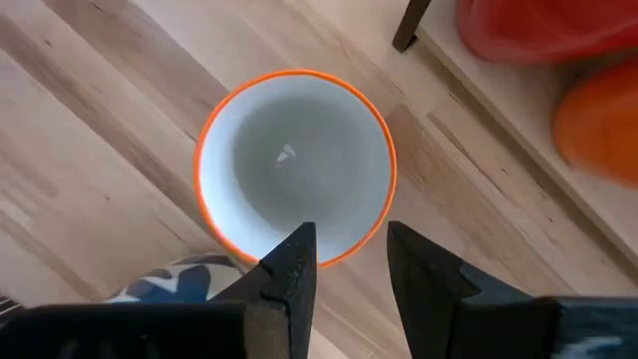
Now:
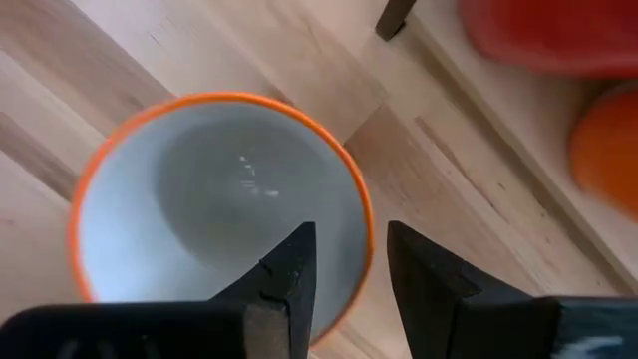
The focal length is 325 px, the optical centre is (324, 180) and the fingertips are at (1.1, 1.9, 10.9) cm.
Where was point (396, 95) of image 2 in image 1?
[410, 95]
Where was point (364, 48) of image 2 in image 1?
[384, 59]
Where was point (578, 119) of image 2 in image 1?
[560, 102]
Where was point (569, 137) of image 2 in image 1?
[552, 117]
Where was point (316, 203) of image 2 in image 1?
[352, 180]
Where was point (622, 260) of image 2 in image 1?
[620, 236]
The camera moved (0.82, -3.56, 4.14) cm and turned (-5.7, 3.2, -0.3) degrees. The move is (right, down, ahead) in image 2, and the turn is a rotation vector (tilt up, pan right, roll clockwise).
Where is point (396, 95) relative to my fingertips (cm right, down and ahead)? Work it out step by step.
In image 1: (410, 95)
Lens distortion: small
Without the rotation = (410, 95) rotated by (5.7, -3.2, 0.3) degrees = (394, 61)
Disparity in y = 61 - 95 = -34 px
Pixels from centre = 61 - 180 = -119 px
Depth = (focal length * move down - pixels from centre * move ahead) / disparity = (325 * (-3.56) - (-119) * 4.14) / (-34) = (-1157 - (-492.66)) / (-34) = -664.34 / (-34) = 19.5 cm
Right of the camera = (x - centre x) * depth / focal length = (396 - 324) * 19.5 / 325 = 4.3 cm
Down from the camera = (y - centre y) * depth / focal length = (95 - 180) * 19.5 / 325 = -5.1 cm
Offset = (right, down, depth) - fingertips = (4.3, -5.1, 19.5) - (1.1, 1.9, 10.9) = (3.2, -7.0, 8.6) cm
If I closed now, would that point be between the fingertips? no
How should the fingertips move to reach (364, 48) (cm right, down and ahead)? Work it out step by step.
In image 1: (384, 59)
Lens distortion: small
Without the rotation = (384, 59) rotated by (5.7, -3.2, 0.3) degrees = (368, 22)
Disparity in y = 22 - 48 = -26 px
Pixels from centre = 22 - 180 = -158 px
Depth = (focal length * move down - pixels from centre * move ahead) / disparity = (325 * (-3.56) - (-158) * 4.14) / (-26) = (-1157 - (-654.12)) / (-26) = -502.88 / (-26) = 19.3 cm
Right of the camera = (x - centre x) * depth / focal length = (364 - 324) * 19.3 / 325 = 2.4 cm
Down from the camera = (y - centre y) * depth / focal length = (48 - 180) * 19.3 / 325 = -7.8 cm
Offset = (right, down, depth) - fingertips = (2.4, -7.8, 19.3) - (1.1, 1.9, 10.9) = (1.3, -9.7, 8.4) cm
If I closed now, would that point be between the fingertips? no
